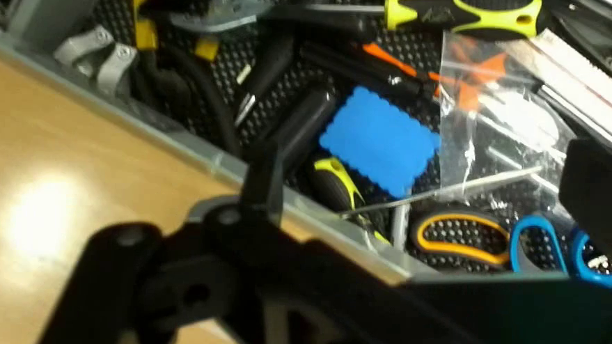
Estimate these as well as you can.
- Is the spot at (607, 78) further back in the scene than the spot at (67, 136)? Return a boolean.
- True
- Is the spot at (97, 82) further back in the scene than the spot at (237, 162)? Return a boolean.
- True
- Report the depth value at the yellow-black screwdriver at (463, 14).
- 287mm
- From where this photo was taken, how far away is the spot at (147, 37)?
- 349mm
